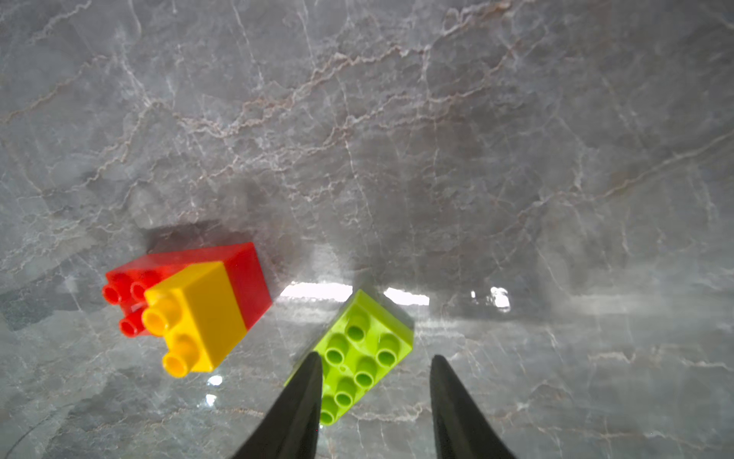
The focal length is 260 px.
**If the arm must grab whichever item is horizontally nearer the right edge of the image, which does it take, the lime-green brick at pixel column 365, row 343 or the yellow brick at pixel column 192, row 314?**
the lime-green brick

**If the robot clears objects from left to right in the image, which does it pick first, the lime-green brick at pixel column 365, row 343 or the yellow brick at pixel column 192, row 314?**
the yellow brick

